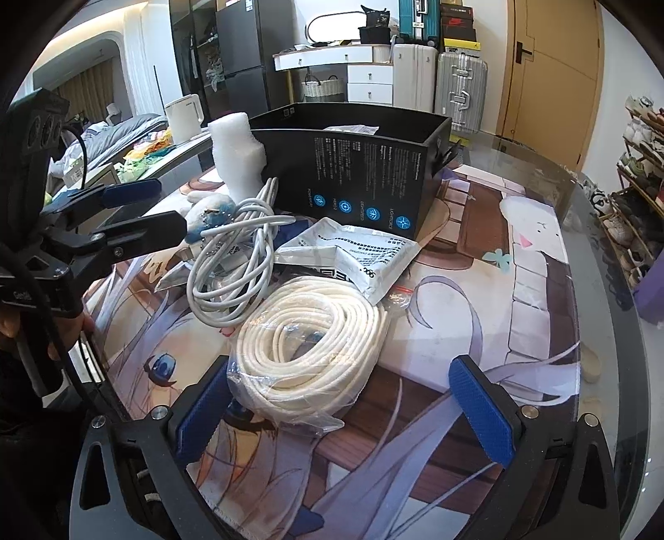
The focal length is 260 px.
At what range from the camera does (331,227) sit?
180mm

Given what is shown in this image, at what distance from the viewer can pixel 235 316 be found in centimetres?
11.9

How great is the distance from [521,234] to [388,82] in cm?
185.4

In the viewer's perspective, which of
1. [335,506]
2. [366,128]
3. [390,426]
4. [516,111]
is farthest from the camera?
[516,111]

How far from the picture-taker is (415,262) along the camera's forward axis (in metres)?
0.164

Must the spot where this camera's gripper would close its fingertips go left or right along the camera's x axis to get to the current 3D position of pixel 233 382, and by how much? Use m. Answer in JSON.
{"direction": "left", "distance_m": 0.046}

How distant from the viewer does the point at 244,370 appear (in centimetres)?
9.4

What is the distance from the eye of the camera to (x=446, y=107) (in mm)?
1338

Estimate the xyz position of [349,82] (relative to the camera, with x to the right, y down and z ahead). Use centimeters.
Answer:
(3.6, -154.5, 146.0)

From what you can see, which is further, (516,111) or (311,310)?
(516,111)

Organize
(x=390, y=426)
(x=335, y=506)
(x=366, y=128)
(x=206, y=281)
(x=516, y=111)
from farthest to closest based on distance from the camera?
(x=516, y=111)
(x=366, y=128)
(x=206, y=281)
(x=390, y=426)
(x=335, y=506)

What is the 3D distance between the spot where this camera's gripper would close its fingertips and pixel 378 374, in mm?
20

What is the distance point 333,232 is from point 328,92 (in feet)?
6.814

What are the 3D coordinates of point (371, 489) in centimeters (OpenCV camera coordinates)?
(1.1, 8.4, 8.1)

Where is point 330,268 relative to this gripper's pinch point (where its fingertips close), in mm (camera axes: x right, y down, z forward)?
(-9, -47, 15)

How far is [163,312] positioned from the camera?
14.2cm

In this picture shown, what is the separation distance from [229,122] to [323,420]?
7.49 inches

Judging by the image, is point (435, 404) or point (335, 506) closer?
point (335, 506)

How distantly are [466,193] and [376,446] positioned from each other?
23.8 centimetres

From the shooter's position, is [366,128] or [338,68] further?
[338,68]

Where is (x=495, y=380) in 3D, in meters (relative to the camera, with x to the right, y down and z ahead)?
(0.078, 0.048, 0.109)

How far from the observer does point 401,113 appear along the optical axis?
19.9cm

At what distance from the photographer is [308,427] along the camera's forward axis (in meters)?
0.100

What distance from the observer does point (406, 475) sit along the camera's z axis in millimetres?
84

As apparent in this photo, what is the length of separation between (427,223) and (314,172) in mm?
95

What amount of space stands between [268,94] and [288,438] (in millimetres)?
2442

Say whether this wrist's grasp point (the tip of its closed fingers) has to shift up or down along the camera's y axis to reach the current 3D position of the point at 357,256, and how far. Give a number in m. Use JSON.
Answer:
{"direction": "up", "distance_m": 0.054}
